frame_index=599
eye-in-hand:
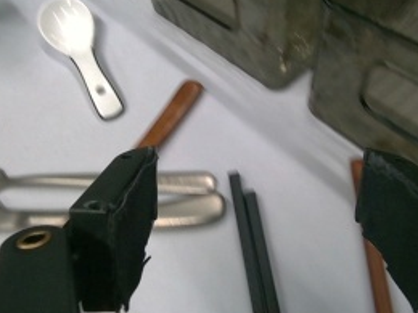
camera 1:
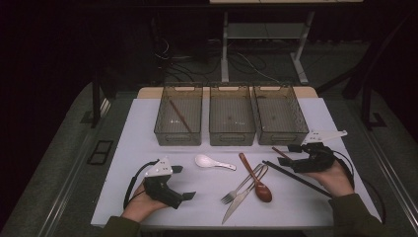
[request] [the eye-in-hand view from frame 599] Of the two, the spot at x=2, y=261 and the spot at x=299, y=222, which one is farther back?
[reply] spot at x=299, y=222
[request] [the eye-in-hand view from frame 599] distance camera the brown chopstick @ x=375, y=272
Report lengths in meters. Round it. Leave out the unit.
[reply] 0.16
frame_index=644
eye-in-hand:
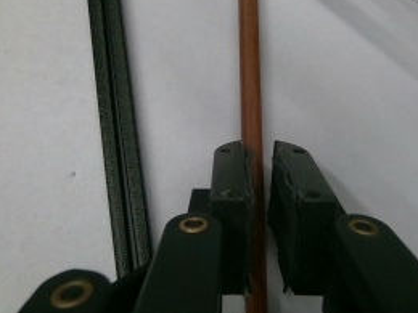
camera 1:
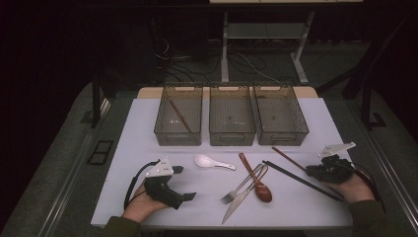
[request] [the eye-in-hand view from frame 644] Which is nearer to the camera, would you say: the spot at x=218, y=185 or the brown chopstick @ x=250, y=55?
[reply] spot at x=218, y=185
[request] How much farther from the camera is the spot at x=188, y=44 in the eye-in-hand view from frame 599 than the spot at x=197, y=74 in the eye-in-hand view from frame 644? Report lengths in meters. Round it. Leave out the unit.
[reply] 0.14
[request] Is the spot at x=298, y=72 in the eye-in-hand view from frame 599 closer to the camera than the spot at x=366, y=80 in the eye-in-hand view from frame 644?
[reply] No
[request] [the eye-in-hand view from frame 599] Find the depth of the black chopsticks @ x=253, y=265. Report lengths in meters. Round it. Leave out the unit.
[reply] 0.17
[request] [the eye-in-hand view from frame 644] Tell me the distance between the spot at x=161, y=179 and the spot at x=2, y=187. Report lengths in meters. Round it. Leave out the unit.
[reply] 0.05
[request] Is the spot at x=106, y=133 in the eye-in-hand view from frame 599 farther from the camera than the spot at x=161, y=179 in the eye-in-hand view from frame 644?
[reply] Yes
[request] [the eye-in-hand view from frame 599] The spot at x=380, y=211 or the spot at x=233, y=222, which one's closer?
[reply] spot at x=380, y=211
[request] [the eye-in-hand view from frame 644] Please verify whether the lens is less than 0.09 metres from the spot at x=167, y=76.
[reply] No
